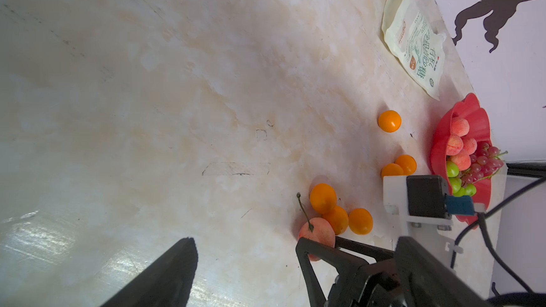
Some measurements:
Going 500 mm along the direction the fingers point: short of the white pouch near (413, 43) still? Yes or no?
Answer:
no
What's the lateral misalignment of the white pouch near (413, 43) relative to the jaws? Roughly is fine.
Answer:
Roughly 23 cm to the right for the white pouch near (413, 43).
